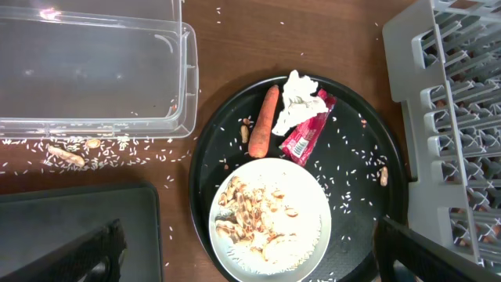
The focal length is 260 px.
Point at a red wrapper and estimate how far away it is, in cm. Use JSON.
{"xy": [298, 145], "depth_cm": 41.5}
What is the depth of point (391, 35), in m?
0.487
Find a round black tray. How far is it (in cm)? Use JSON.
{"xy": [347, 265], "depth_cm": 40.7}
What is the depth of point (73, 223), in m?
0.336
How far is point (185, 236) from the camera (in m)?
0.366
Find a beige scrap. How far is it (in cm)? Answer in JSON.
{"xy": [73, 159], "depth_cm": 35.2}
